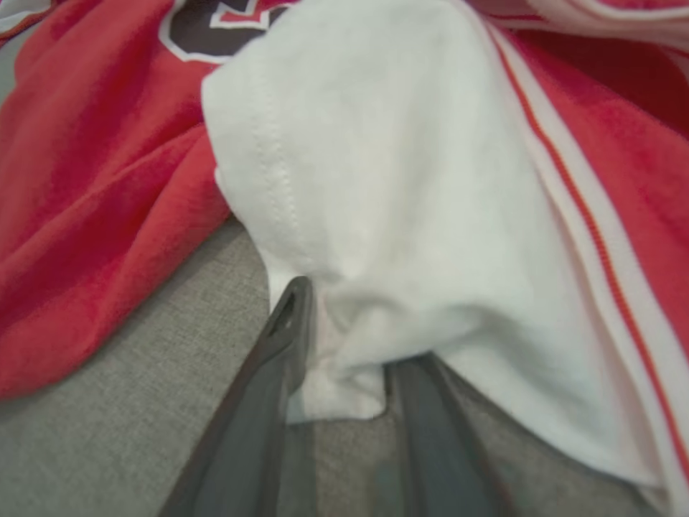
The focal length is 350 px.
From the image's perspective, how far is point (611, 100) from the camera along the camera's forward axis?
3.21 inches

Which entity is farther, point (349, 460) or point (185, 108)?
point (185, 108)

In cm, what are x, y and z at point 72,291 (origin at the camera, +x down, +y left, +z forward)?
(1.0, 8.3, 10.2)

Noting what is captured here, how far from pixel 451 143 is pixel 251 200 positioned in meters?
0.049

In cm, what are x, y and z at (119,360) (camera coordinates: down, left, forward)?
(3.1, 6.8, 10.3)

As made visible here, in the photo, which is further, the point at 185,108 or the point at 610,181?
the point at 185,108

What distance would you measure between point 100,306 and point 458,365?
10.1 cm

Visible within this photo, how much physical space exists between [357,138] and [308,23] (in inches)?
1.31

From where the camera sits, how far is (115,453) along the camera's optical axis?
9.2 cm

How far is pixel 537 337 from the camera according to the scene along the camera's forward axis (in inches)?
2.56

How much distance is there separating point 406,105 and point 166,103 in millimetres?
77

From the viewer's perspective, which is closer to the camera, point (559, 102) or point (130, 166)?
point (559, 102)

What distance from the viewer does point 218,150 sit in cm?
8.7

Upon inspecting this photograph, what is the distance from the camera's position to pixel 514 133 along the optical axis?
71 millimetres

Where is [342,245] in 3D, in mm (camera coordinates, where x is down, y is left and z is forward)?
(-3, 0, 79)

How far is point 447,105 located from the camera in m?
0.071

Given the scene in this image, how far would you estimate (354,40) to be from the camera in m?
0.081

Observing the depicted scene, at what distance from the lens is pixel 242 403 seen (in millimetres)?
63

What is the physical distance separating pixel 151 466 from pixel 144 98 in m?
0.108

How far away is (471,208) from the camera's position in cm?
6.6

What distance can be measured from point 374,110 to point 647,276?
66 mm
